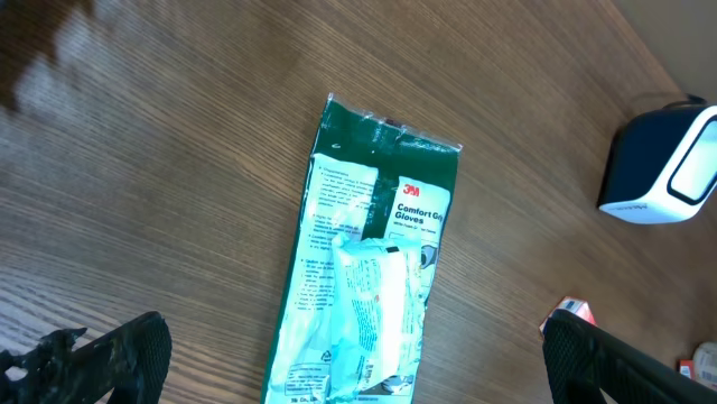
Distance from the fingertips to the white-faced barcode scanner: 16 inches.
